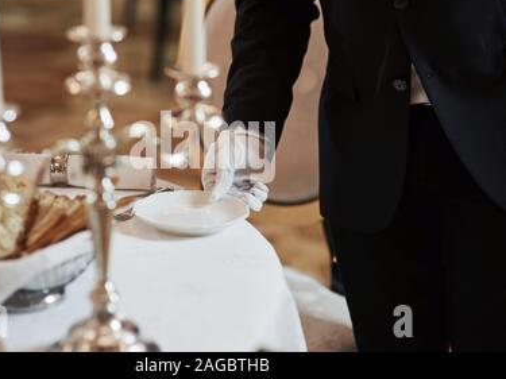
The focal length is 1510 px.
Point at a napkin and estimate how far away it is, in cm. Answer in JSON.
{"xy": [76, 177], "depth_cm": 222.7}
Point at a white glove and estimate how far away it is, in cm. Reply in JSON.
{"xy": [234, 169], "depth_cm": 206.8}
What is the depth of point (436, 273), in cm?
236.9
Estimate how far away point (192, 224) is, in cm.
201.8
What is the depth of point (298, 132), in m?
2.885
